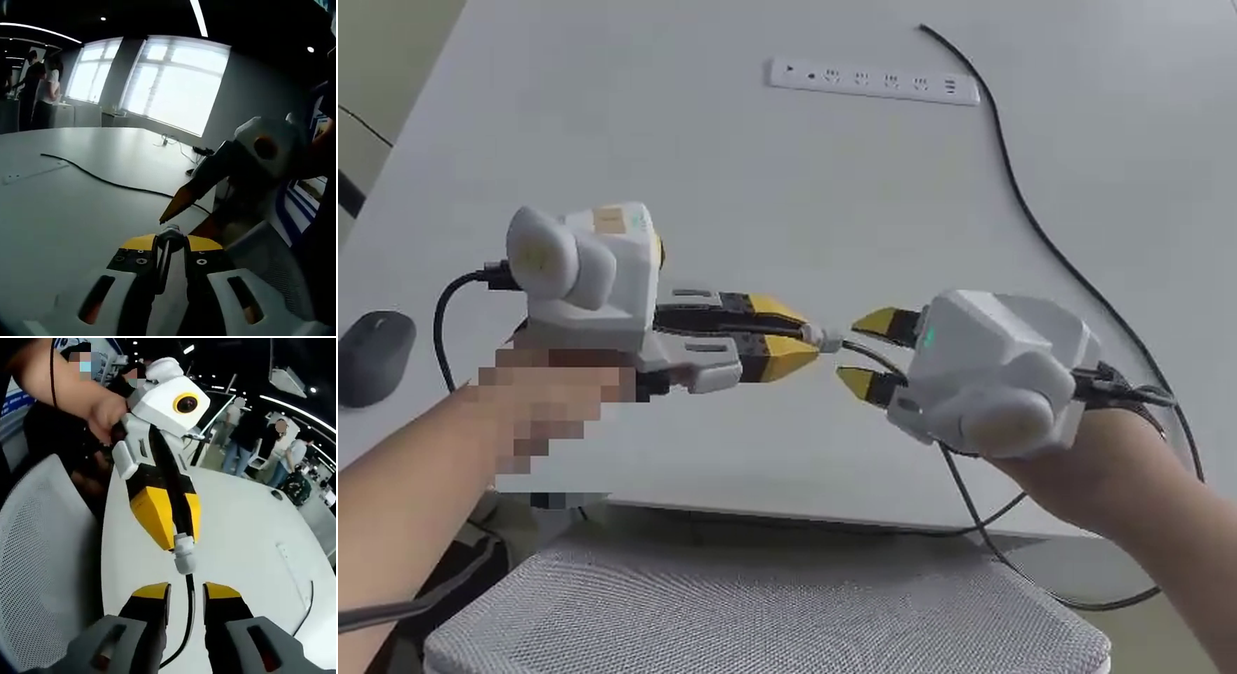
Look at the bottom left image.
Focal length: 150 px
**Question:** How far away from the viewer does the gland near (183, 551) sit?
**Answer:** 10.7 centimetres.

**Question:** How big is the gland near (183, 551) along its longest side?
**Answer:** 3.3 centimetres.

